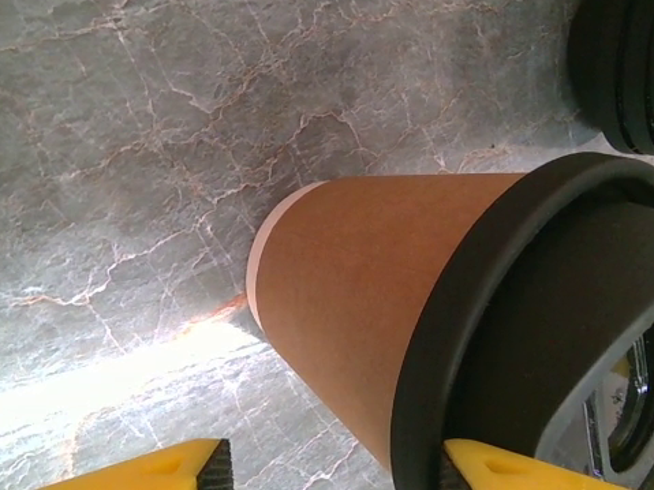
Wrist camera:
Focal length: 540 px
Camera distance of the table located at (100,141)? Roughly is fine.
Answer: Somewhere near 14 centimeters.
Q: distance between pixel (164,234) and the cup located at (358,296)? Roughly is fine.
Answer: The distance is about 7 centimeters.
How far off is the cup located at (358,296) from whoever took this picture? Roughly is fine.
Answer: I'd say 11 centimeters.
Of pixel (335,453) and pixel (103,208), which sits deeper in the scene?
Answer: Looks like pixel (335,453).
